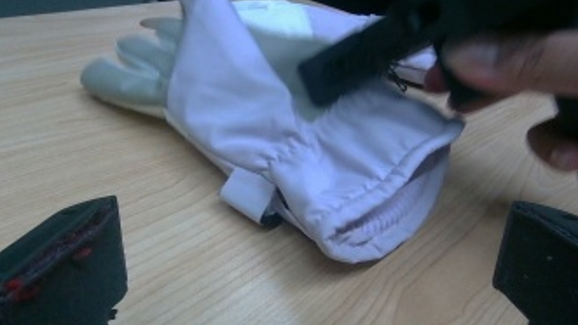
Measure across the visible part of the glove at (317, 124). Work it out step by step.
Actual span: about 16.4 cm
Endpoints: (185, 18), (426, 212)
Apparent span = sqrt((426 - 185)^2 + (212 - 18)^2) = 309 px
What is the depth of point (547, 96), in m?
0.337
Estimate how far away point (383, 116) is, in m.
0.181
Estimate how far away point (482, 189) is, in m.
0.222
